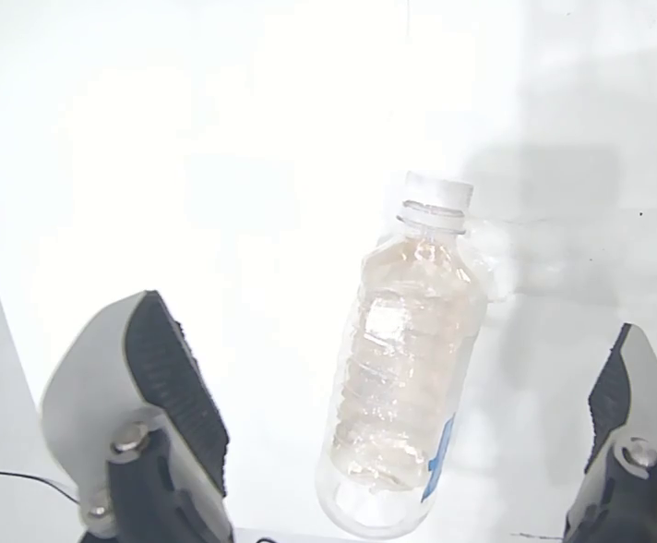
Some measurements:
[request] How long would a straight line from pixel (575, 436) to pixel (307, 72) be?
A. 248 mm
B. 176 mm
[reply] A.
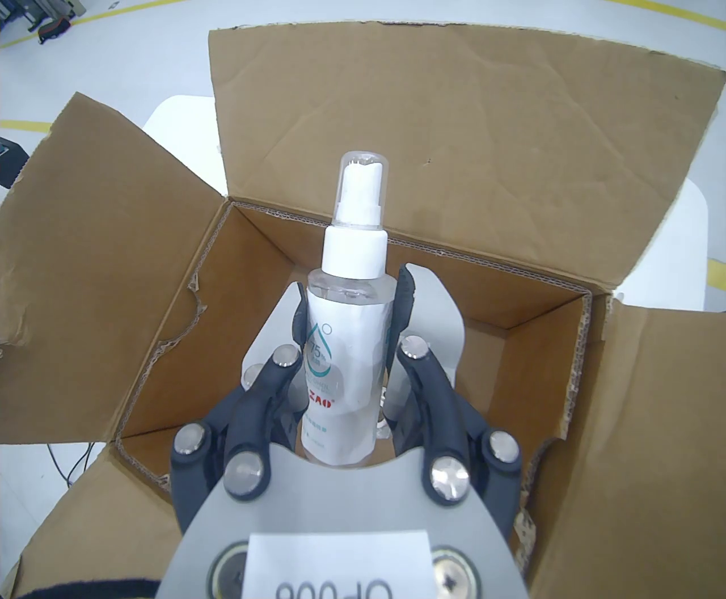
[request] How long would a straight line from pixel (89, 194) to pixel (535, 76) be?
A. 275 mm
B. 588 mm
C. 402 mm
[reply] A.
